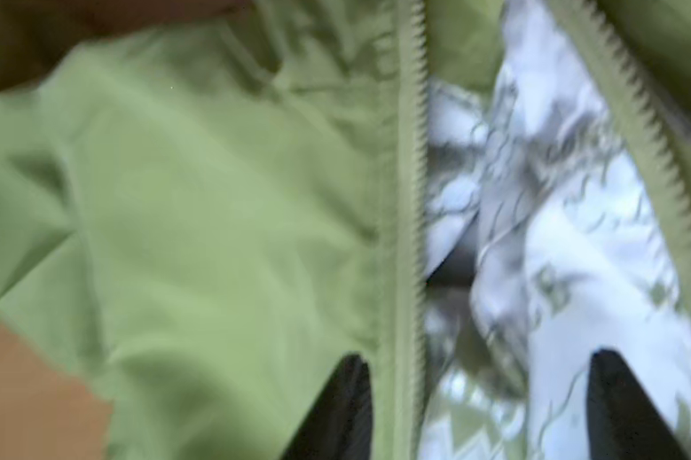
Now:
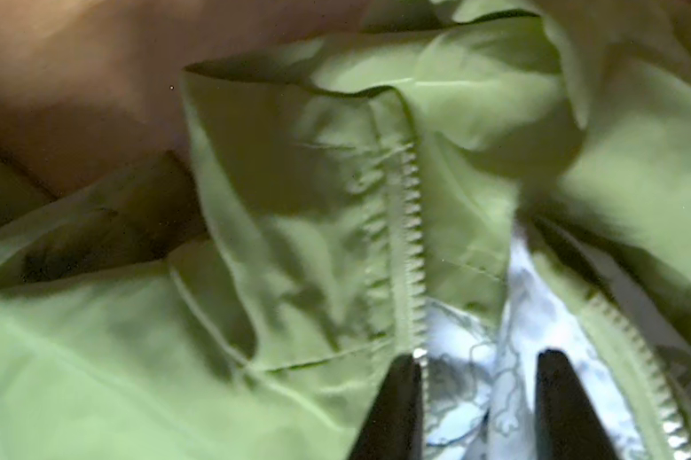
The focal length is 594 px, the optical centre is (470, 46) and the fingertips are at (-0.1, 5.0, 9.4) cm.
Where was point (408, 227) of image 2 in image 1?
out of view
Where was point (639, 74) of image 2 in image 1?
out of view
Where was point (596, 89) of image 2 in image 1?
out of view
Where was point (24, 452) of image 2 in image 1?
[97, 194]
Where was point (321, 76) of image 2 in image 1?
out of view
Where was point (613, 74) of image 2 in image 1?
out of view
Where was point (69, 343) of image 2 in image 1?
[135, 73]
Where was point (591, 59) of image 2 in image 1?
out of view
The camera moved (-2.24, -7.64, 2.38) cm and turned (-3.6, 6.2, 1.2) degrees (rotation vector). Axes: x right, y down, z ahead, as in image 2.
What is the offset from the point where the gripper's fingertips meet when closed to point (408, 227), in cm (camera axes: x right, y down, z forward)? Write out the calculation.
Match in image 1: out of view, so can't triangulate
Depth by eye ≈ 16.5 cm
Right of the camera ≈ -1.7 cm
Down from the camera ≈ 4.7 cm
Offset = (right, down, depth) − fingertips = (-1.7, 4.7, 16.5) − (-0.1, 5.0, 9.4) = (-1.6, -0.3, 7.1) cm
Between the fingers? no
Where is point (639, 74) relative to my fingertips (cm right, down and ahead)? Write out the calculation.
Match in image 1: out of view, so can't triangulate
Depth by eye ≈ 13.2 cm
Right of the camera = (x − centre x) × depth ÷ focal length = (639 − 470) × 13.2 ÷ 594 = 3.8 cm
Down from the camera = (y − centre y) × depth ÷ focal length = (74 − 46) × 13.2 ÷ 594 = 0.6 cm
Offset = (right, down, depth) − fingertips = (3.8, 0.6, 13.2) − (-0.1, 5.0, 9.4) = (3.9, -4.4, 3.8) cm
Between the fingers? no
